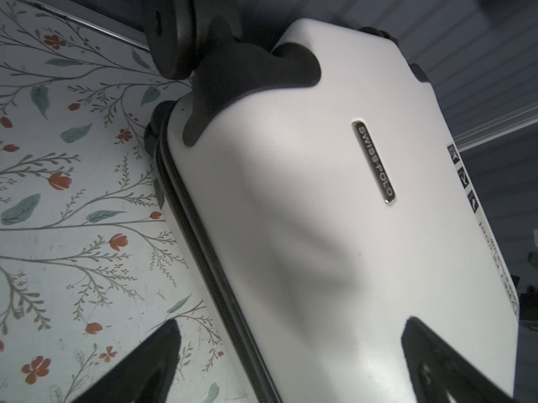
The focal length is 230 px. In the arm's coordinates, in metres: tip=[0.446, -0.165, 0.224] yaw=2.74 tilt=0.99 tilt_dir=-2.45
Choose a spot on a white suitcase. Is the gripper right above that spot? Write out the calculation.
White suitcase: at (318, 190)
Going straight down, the gripper lands at: (182, 310)
Gap right in the image ≈ 0.021 m
Gap up in the image ≈ 0.065 m
Image right, in the arm's axes = (cos(yaw), sin(yaw)) = (cos(2.74), sin(2.74)) = (-0.920, 0.391)
Image up, in the arm's axes = (-sin(yaw), cos(yaw)) = (-0.391, -0.920)
Move = gap right · image right + gap up · image up = 0.021 · (-0.920, 0.391) + 0.065 · (-0.391, -0.920) = (-0.045, -0.052) m
New position = tip + move = (0.446, -0.165) + (-0.045, -0.052) = (0.401, -0.217) m
Length of the move = √((-0.045)² + (-0.052)²) = 0.069 m
Lined up (within 0.02 m)? 0.069 ≥ 0.02, so no
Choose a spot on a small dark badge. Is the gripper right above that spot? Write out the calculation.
Small dark badge: at (359, 126)
Going straight down, the gripper lands at: (182, 310)
Gap right in the image ≈ 0.057 m
Gap up in the image ≈ 0.119 m
Image right, in the arm's axes = (cos(yaw), sin(yaw)) = (cos(2.74), sin(2.74)) = (-0.920, 0.391)
Image up, in the arm's axes = (-sin(yaw), cos(yaw)) = (-0.391, -0.920)
Move = gap right · image right + gap up · image up = 0.057 · (-0.920, 0.391) + 0.119 · (-0.391, -0.920) = (-0.099, -0.087) m
New position = tip + move = (0.446, -0.165) + (-0.099, -0.087) = (0.347, -0.252) m
Length of the move = √((-0.099)² + (-0.087)²) = 0.132 m
Lined up (within 0.02 m)? 0.132 ≥ 0.02, so no
